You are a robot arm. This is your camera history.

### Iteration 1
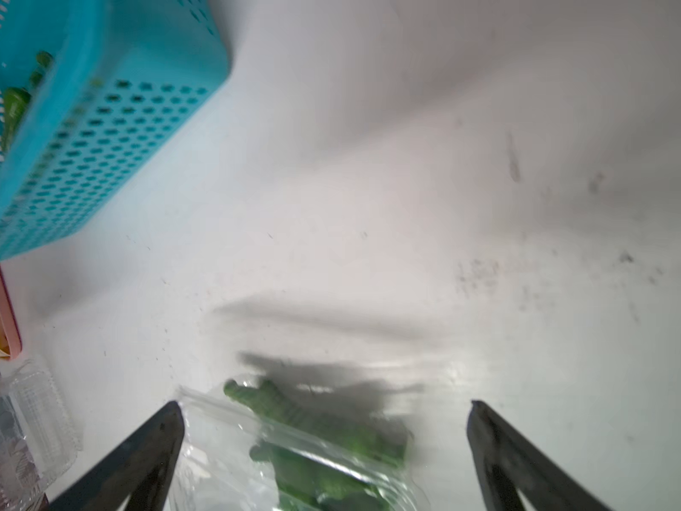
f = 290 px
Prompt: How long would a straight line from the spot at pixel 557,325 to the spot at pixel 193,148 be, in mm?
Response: 262


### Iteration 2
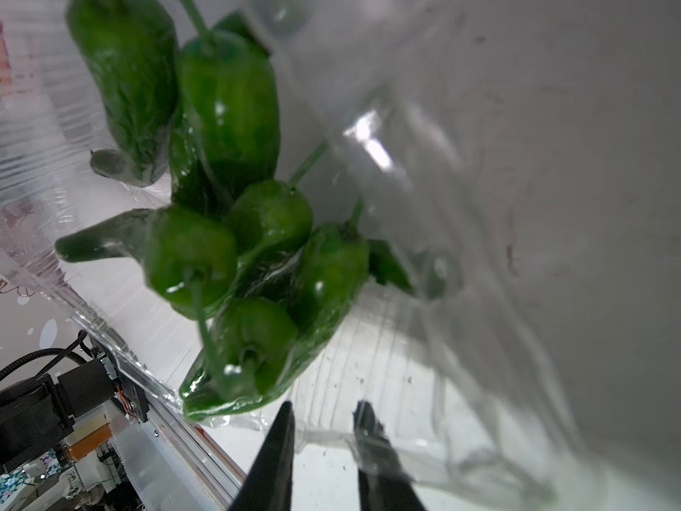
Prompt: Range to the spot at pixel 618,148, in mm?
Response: 63

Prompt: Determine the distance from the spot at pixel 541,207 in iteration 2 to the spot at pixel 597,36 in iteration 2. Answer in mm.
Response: 33

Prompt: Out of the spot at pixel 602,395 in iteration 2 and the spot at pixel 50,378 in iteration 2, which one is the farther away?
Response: spot at pixel 50,378 in iteration 2

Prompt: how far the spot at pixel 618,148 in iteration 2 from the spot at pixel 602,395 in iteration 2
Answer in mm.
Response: 59

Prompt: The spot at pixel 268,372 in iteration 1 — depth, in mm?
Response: 233

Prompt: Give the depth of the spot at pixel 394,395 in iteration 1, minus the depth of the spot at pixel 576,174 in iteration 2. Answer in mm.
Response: 123

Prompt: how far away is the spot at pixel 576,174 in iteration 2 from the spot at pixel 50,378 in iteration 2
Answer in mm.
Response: 568

